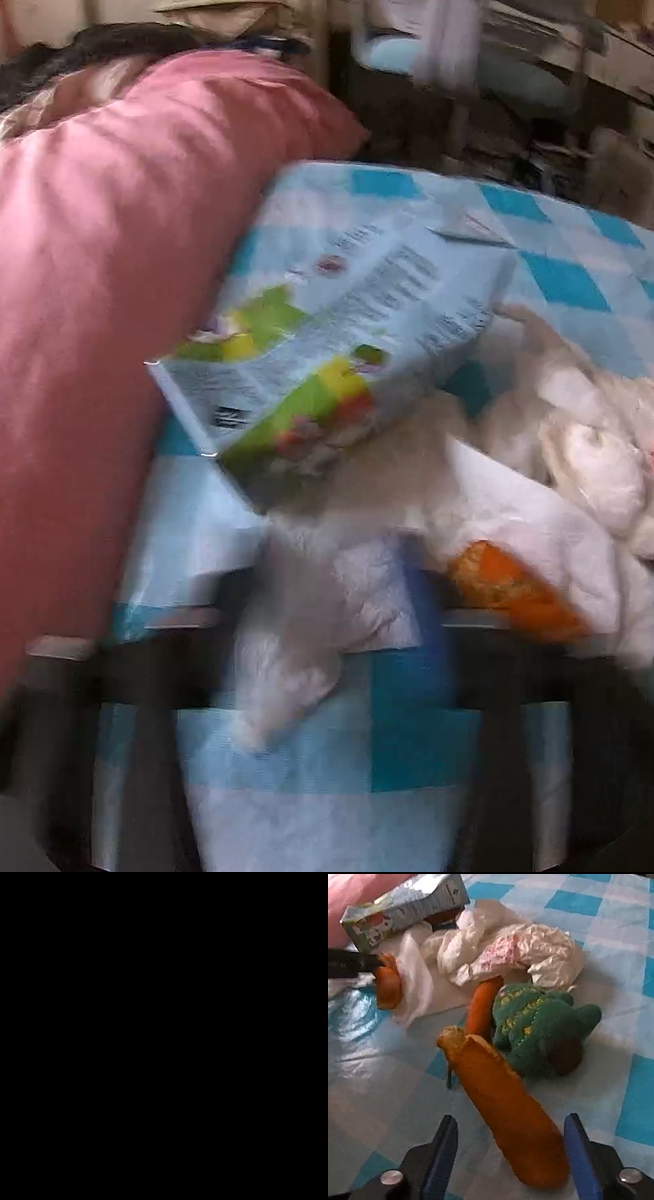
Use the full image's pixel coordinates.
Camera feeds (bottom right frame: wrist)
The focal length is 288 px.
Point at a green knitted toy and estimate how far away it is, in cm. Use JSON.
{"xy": [535, 1023], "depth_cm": 15.1}
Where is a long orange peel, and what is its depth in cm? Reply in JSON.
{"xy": [501, 1108], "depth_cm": 12.7}
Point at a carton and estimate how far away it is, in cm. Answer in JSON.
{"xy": [406, 911], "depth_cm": 23.1}
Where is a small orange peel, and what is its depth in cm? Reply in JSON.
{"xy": [389, 981], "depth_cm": 19.1}
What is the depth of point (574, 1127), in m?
0.107
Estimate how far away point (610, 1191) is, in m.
0.071
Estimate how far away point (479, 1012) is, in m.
0.176
